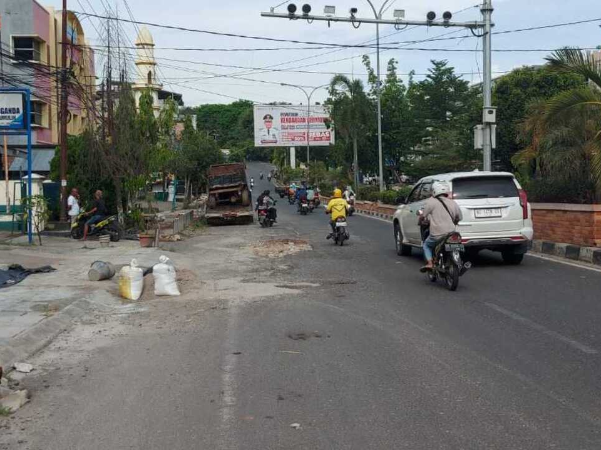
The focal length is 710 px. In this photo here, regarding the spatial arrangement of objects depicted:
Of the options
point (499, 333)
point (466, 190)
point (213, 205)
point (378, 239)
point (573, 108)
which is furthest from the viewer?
point (213, 205)

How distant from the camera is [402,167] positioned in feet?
186

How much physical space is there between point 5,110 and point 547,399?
732 inches

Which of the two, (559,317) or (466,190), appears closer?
(559,317)

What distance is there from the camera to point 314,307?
9993 mm

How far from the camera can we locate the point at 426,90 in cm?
5886

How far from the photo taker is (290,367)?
659 cm

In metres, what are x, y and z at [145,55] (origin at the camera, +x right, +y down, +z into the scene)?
(-6.94, -7.58, 31.86)

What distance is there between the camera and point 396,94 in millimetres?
55826

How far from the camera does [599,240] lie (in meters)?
15.3

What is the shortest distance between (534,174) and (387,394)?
19.5 m

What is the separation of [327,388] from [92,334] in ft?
12.7

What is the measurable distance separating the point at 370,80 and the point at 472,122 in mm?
9056

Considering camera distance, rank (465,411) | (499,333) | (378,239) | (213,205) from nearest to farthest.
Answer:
1. (465,411)
2. (499,333)
3. (378,239)
4. (213,205)

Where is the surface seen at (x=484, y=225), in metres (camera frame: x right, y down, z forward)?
(3.53, 0.02, 13.69)

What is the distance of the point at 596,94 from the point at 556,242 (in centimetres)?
381

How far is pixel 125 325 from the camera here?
916 centimetres

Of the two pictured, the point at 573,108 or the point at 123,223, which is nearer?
the point at 573,108

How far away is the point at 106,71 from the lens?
82.7 ft

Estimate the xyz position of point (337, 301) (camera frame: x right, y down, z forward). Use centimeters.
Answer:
(55, 112, 1043)

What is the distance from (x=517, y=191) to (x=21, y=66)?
3335 cm

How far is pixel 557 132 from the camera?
19075 mm

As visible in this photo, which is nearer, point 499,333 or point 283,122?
point 499,333
